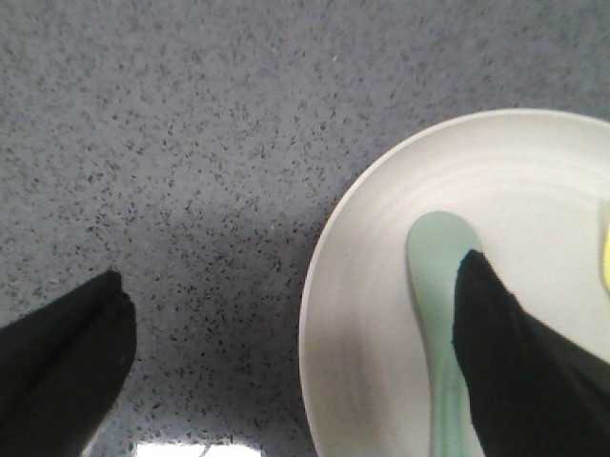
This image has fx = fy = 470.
the spot at pixel column 306, row 388 range from camera (centimetres)	20.8
the spot at pixel column 340, row 127 distance from lens (centimetres)	26.4
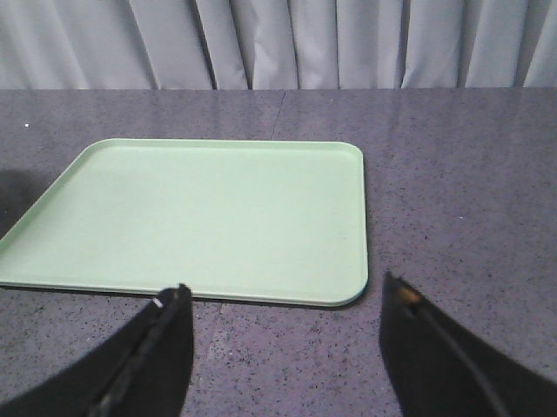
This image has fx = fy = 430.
the spot at pixel column 218, row 62 range from camera (centimetres)	74.5
the spot at pixel column 542, row 283 distance from lens (centimetres)	37.5
